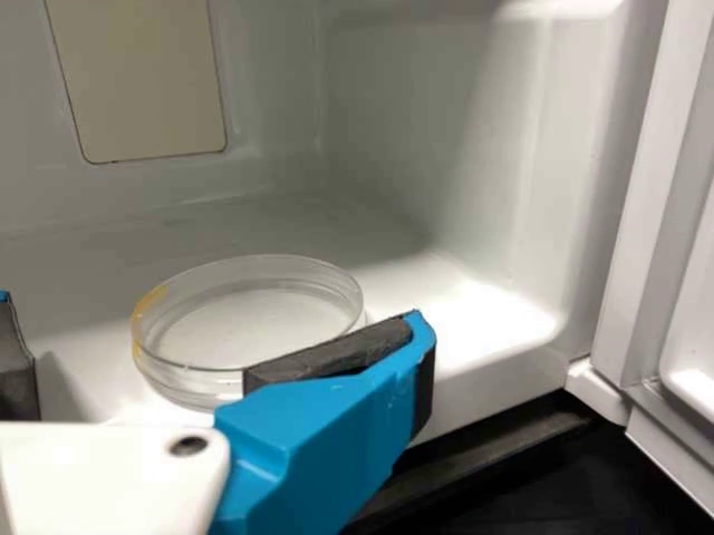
Q: Tell me how far into the scene pixel <401, 270> sits, measured from the camera. Use meters.
A: 0.289
Q: The white incubator @ <469, 145>: how much farther than pixel <698, 274>? Use meters.
A: 0.092
Q: Please report the distance between the lens and the petri dish @ <252, 323>. Use meters.
A: 0.229
